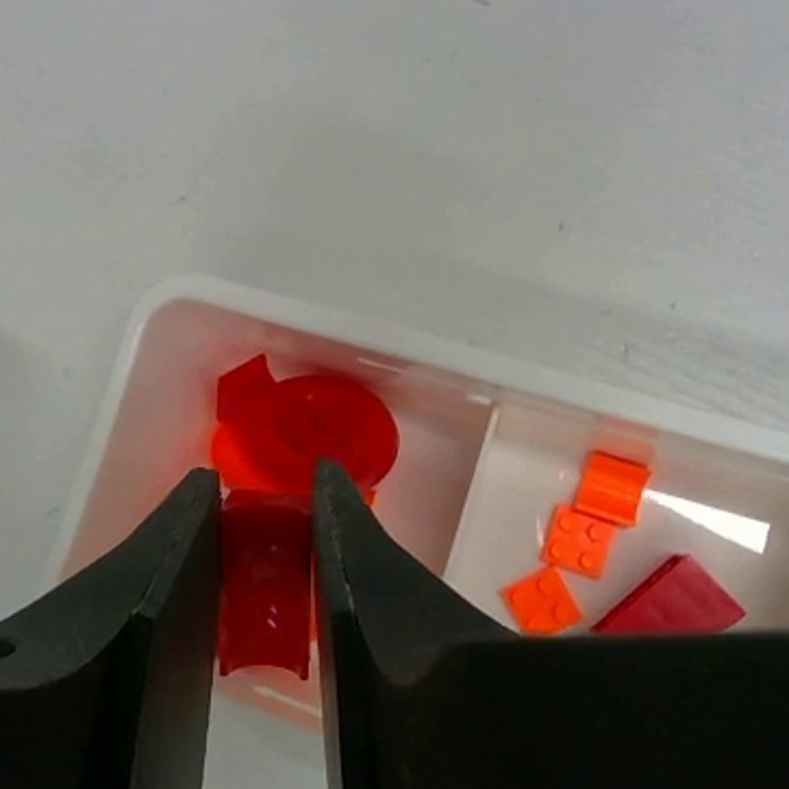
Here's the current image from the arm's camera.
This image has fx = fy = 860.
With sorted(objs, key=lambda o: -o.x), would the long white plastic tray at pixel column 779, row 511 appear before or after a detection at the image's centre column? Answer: before
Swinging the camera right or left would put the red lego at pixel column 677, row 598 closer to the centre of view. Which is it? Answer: right
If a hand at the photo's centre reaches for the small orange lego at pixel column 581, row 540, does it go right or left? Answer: right
